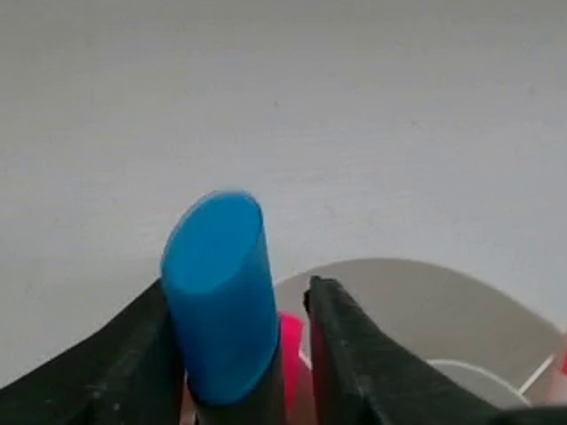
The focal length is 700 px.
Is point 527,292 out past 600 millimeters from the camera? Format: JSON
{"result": false}
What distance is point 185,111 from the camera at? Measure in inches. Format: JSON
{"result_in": 13.9}
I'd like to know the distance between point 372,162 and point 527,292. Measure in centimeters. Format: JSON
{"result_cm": 10.0}
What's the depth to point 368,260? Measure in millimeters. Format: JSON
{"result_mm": 224}
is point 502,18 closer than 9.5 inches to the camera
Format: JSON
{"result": false}
